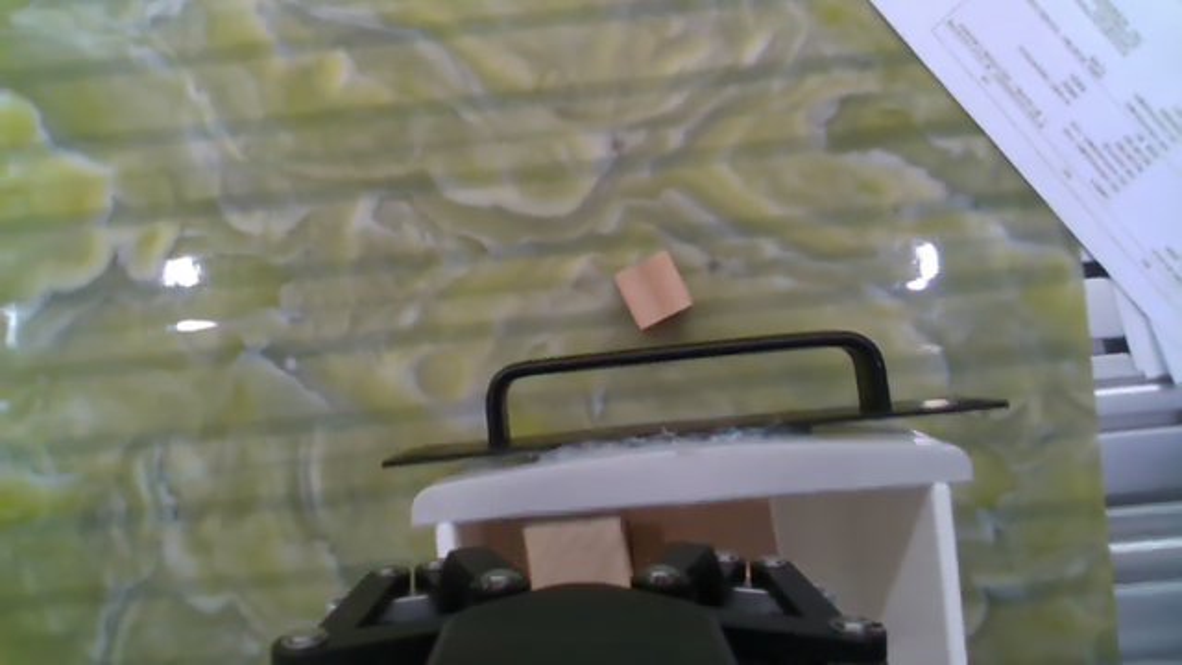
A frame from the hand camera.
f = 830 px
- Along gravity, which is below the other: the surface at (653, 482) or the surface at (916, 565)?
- The surface at (916, 565).
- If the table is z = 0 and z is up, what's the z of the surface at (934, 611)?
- 168 mm.
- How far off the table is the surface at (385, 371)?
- 0 mm.
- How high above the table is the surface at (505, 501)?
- 189 mm.
